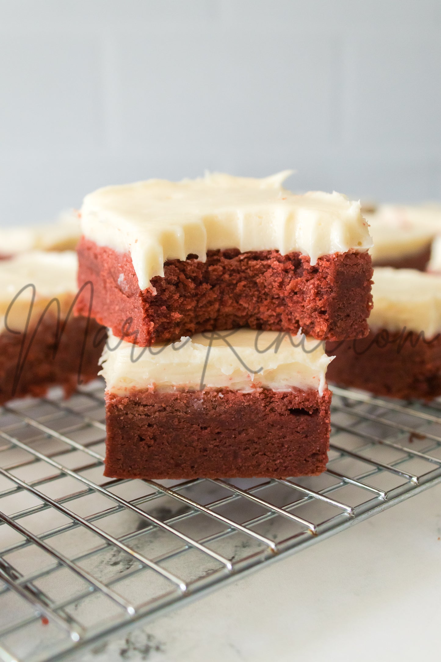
> Does the stacked red velvet bar near (x=209, y=295) fit in 3.2 cm of space side to side? Format: JSON
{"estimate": false}
> how long is the top red velvet bar near (x=223, y=260)
In cm, please. A rough figure will do. Format: JSON
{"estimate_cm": 7}
> what depth is the top red velvet bar near (x=223, y=260) at
In cm, please. A rough figure will do. Format: JSON
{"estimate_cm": 25}
